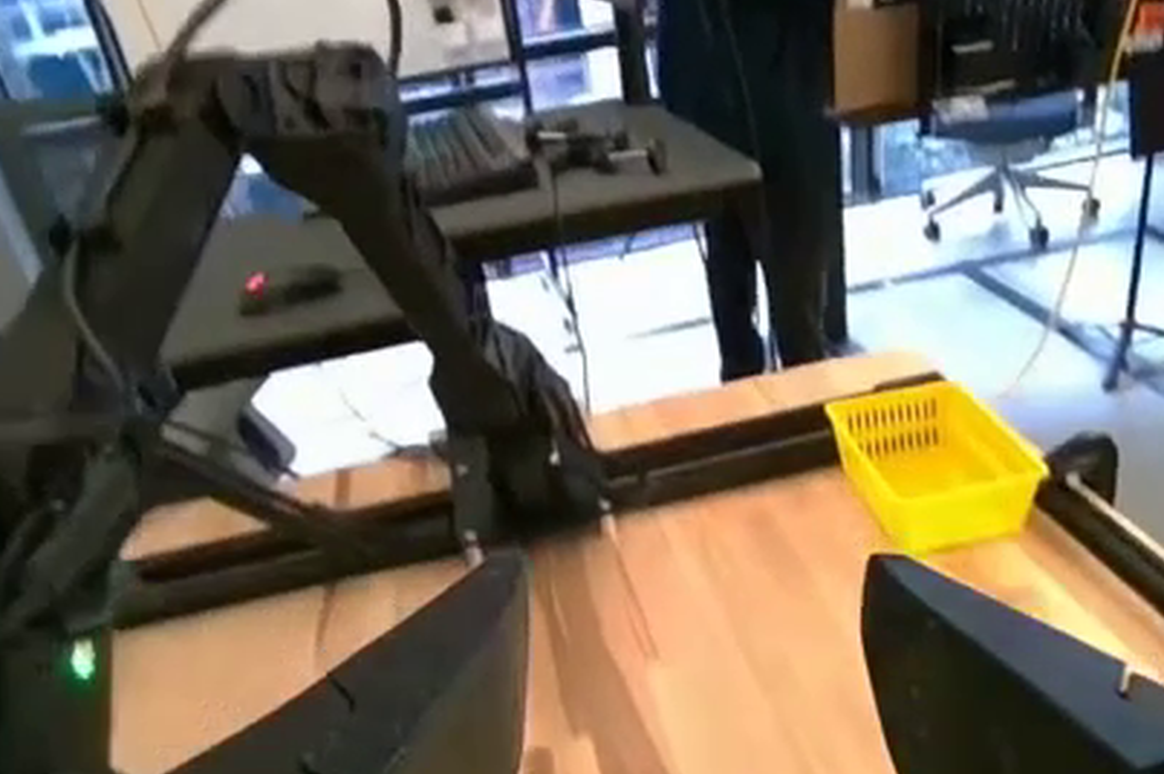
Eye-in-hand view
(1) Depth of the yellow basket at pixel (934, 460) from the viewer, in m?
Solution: 0.756 m
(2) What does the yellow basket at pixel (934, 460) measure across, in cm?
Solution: 12.6 cm
